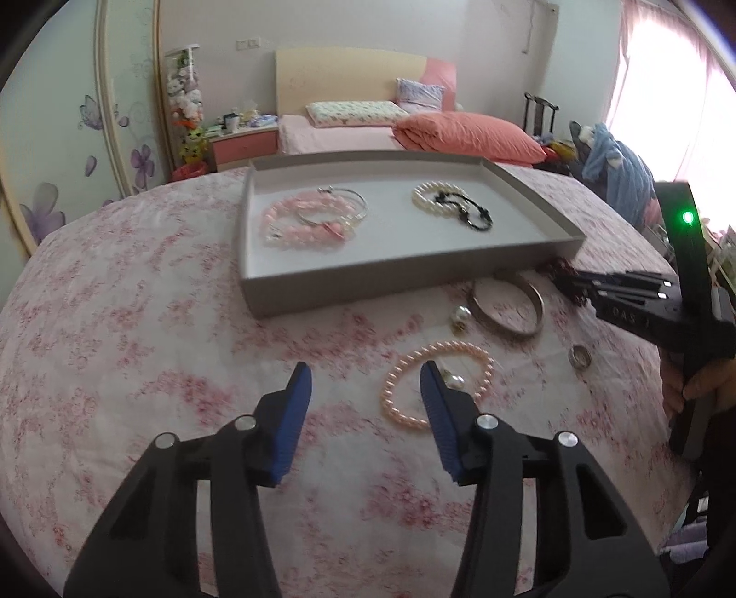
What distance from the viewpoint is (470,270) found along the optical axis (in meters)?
0.204

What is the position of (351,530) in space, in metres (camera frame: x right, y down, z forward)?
(-0.007, 0.104, 0.097)

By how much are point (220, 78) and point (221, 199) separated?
79.77 inches

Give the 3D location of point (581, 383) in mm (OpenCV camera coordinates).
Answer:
(154, 60, 154)

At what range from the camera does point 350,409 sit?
0.140m

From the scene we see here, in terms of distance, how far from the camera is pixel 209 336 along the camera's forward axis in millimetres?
161

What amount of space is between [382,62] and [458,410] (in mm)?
2394

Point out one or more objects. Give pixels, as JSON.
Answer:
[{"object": "metal ring", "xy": [581, 357]}]

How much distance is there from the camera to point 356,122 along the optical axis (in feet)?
5.039

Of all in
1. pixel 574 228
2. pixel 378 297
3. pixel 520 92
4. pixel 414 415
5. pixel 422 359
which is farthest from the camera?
pixel 520 92

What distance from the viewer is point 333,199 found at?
265 millimetres

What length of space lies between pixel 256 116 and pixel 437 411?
7.110ft

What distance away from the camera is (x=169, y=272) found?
19.7 centimetres

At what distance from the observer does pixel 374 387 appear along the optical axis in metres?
0.150

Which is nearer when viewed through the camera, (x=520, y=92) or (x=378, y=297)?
(x=378, y=297)

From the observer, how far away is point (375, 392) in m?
0.148

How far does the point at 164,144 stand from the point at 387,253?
7.397ft

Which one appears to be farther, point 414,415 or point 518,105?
point 518,105
